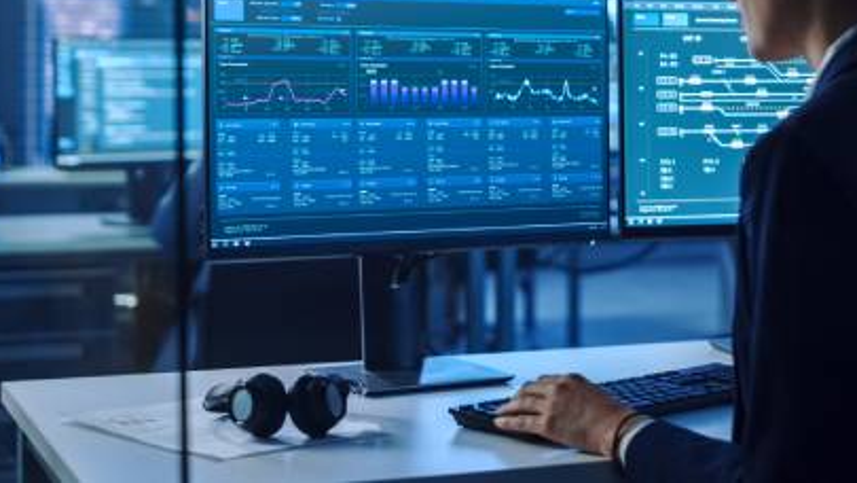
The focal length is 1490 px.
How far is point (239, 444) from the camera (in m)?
1.622
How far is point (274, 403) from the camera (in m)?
1.587
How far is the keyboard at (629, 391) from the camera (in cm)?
173.9
